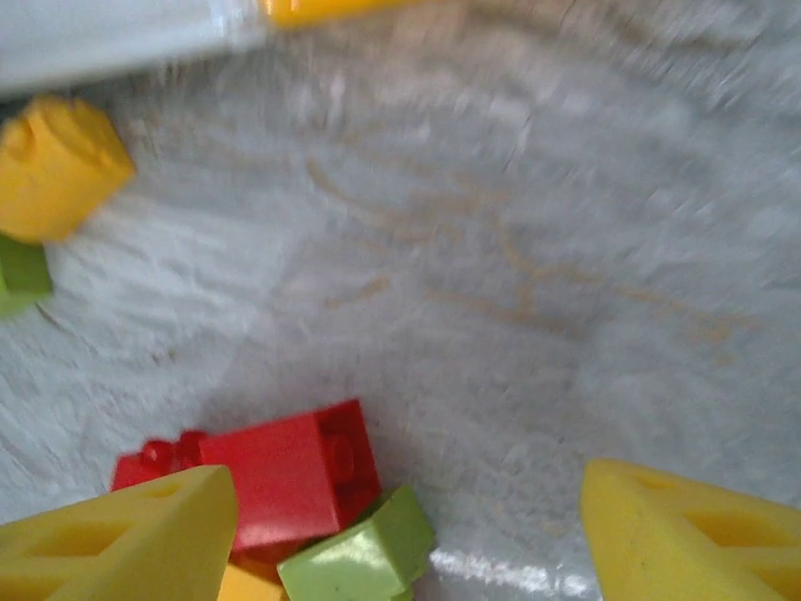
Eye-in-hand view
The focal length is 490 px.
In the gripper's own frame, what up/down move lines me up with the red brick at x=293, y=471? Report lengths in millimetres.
Down: 25mm

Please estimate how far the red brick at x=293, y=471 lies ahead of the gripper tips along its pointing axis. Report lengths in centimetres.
2.9cm

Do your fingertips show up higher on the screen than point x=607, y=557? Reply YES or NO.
YES

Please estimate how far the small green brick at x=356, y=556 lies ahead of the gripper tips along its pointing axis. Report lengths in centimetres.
1.5cm

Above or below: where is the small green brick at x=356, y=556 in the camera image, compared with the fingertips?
Below

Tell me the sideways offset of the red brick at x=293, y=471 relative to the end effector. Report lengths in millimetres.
Left: 30mm

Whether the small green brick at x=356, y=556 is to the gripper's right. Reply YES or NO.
NO

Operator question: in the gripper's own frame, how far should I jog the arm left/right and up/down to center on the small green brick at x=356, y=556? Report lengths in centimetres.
Left: 1.3cm, down: 3.9cm

